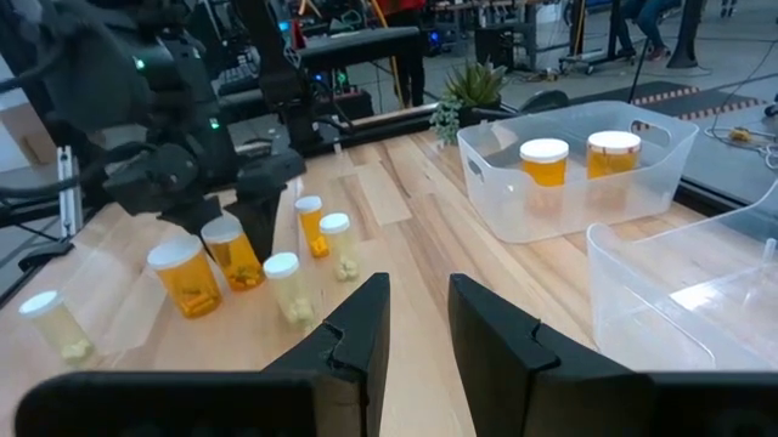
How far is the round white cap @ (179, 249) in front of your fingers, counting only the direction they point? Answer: 21.2 centimetres
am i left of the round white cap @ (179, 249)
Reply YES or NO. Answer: NO
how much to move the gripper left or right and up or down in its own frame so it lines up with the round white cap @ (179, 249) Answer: left by 19.2 centimetres and down by 8.8 centimetres
